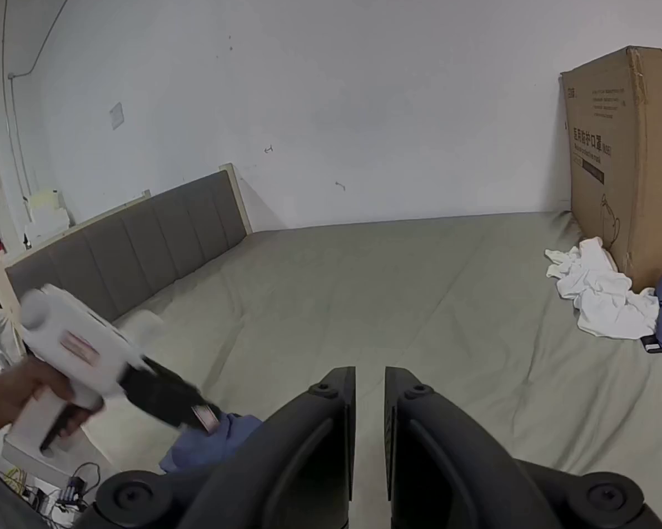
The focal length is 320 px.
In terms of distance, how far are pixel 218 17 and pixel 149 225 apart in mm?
1060

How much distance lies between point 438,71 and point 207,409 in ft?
3.79

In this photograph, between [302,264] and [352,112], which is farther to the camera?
[352,112]

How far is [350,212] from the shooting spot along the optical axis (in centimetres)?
135.9

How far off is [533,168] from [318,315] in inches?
34.97

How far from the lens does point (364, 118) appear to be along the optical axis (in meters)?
1.14

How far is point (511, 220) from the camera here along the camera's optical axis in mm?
953

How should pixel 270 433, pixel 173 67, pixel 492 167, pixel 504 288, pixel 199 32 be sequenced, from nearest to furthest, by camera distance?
pixel 270 433 → pixel 504 288 → pixel 492 167 → pixel 199 32 → pixel 173 67

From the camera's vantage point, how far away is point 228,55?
1.26 metres

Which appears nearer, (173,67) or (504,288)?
(504,288)

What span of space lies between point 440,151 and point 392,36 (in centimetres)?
47.5

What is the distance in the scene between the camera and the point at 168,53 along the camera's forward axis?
1416 millimetres

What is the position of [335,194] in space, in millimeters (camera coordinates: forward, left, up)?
(1352, -17, 306)

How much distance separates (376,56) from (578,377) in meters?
1.17

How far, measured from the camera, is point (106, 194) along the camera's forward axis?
7.882 ft

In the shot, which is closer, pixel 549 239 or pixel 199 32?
pixel 549 239

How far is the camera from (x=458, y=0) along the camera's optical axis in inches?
29.96

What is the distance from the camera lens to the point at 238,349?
68.0 cm

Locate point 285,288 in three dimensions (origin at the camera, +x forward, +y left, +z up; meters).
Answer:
(0.912, 0.131, -0.070)

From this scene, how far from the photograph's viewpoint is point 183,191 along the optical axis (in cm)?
129.4

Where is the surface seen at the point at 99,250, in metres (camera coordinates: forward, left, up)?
(0.959, 0.845, 0.034)

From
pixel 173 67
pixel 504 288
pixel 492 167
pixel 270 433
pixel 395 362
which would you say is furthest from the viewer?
pixel 173 67

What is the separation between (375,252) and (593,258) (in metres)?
0.63
